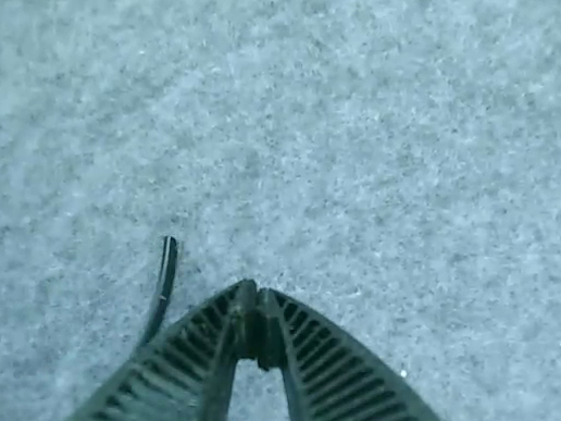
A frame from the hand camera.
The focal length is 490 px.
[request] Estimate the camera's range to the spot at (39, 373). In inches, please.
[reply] approximately 6.0 in
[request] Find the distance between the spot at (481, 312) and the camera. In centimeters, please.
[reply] approximately 14.5 cm
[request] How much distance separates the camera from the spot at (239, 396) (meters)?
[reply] approximately 0.148 m
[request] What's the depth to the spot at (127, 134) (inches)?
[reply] approximately 6.5 in
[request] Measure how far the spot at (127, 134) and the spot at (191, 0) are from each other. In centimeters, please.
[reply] approximately 5.2 cm
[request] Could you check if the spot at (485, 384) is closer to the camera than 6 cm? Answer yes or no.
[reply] no
